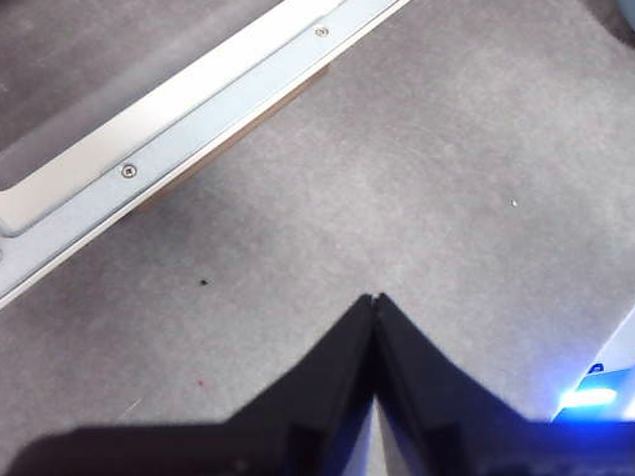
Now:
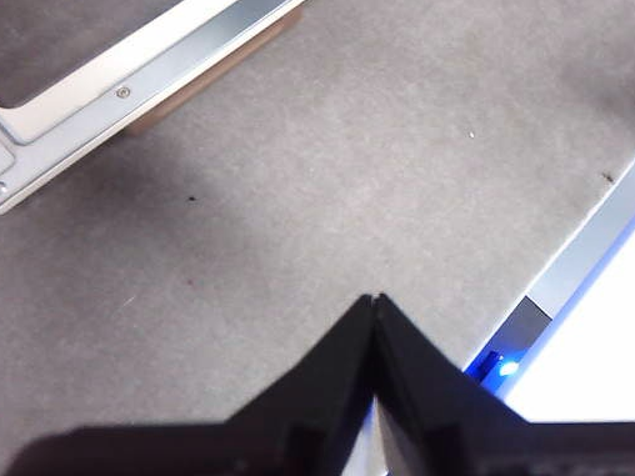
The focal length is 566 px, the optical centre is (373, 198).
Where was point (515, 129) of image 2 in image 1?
[562, 196]
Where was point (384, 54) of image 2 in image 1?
[418, 110]
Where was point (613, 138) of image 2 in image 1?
out of view
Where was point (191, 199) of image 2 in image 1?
[203, 283]
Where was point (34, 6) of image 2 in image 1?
[26, 56]
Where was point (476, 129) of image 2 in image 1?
[520, 196]
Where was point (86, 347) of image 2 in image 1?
hidden
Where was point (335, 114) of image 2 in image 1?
[364, 180]
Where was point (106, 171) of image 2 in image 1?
[107, 251]
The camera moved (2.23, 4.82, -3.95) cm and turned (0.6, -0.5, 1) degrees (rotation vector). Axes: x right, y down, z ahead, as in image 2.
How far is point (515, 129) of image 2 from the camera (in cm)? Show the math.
In image 1: (562, 196)
Lens distortion: small
Without the rotation = (562, 196) rotated by (-0.6, 0.5, -1) degrees = (567, 199)
Parallax in y = 199 - 129 = 70 px
Pixels from centre = 199 - 198 = 1 px
Depth = (focal length · move down - pixels from centre · move ahead) / parallax = (566 · 4.82 - 1 · (-3.95)) / 70 = (2728.12 - (-3.95)) / 70 = 2732.07 / 70 = 39.0 cm
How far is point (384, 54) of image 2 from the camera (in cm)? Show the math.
In image 1: (418, 110)
Lens distortion: small
Without the rotation = (418, 110) rotated by (-0.6, 0.5, -1) degrees = (421, 115)
Parallax in y = 115 - 54 = 61 px
Pixels from centre = 115 - 198 = -83 px
Depth = (focal length · move down - pixels from centre · move ahead) / parallax = (566 · 4.82 - (-83) · (-3.95)) / 61 = (2728.12 - 327.85) / 61 = 2400.27 / 61 = 39.3 cm
